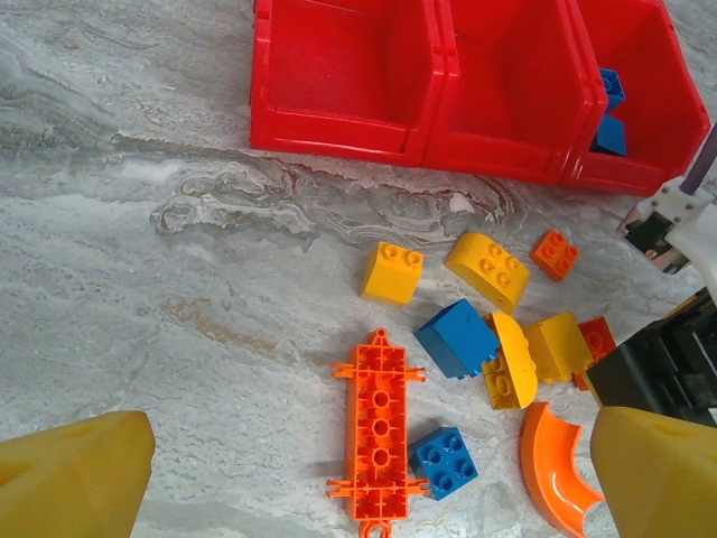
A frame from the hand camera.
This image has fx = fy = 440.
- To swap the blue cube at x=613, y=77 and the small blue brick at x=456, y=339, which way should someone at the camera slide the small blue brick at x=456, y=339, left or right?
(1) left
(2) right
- (2) right
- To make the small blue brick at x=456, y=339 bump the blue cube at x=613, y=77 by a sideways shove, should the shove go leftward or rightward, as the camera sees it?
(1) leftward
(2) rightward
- (2) rightward
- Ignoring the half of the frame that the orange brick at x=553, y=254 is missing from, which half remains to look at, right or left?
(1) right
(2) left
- (1) right
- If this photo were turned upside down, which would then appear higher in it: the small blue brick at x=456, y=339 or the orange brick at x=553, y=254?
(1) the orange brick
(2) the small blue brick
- (2) the small blue brick
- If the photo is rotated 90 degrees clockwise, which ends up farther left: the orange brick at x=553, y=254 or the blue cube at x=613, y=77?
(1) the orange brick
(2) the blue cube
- (1) the orange brick
